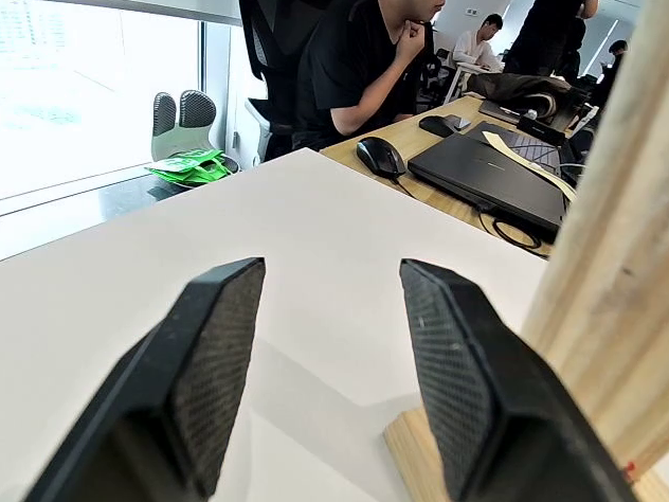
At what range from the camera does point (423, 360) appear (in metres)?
0.080

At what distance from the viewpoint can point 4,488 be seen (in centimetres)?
13.1

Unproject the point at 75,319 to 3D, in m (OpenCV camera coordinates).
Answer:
(-0.164, 0.044, 0.203)

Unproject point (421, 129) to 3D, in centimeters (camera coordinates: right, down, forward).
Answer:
(23.6, -32.8, 87.8)

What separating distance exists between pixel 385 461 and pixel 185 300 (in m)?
0.165

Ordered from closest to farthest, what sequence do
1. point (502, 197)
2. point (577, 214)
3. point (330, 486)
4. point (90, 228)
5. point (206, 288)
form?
1. point (206, 288)
2. point (577, 214)
3. point (330, 486)
4. point (90, 228)
5. point (502, 197)

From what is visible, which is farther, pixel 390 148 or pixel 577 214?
pixel 390 148

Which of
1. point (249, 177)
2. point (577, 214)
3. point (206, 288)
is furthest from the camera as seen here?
point (249, 177)

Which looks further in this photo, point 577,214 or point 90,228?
point 90,228

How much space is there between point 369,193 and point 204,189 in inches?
8.72

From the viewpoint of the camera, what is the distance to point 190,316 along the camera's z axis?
64 millimetres

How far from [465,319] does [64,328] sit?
23.6 cm

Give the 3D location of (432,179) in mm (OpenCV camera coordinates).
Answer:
(167, -122, 550)

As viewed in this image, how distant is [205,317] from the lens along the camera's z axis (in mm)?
63

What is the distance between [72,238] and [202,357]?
0.883ft

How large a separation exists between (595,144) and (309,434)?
7.17 inches

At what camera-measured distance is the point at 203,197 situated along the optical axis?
0.349 m

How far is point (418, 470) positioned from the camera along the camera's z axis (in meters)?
0.168

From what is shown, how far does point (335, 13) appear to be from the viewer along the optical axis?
92.4 centimetres

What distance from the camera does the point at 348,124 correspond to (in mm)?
1004

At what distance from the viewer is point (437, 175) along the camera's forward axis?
0.557 m

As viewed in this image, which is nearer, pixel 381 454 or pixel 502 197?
pixel 381 454

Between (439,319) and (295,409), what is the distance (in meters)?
0.150
